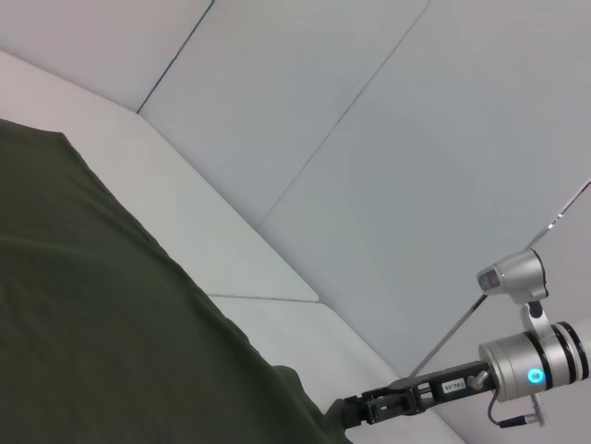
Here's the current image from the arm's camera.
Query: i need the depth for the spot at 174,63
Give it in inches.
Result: Its depth is about 45.8 inches.
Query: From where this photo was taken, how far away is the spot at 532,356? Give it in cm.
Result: The spot at 532,356 sits about 52.9 centimetres away.
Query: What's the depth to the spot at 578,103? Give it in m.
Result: Somewhere near 0.815 metres.
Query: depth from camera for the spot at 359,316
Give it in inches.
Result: Its depth is about 36.9 inches.
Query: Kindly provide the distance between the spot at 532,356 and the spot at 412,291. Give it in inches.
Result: About 14.7 inches.
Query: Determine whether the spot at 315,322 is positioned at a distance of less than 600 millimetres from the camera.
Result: no
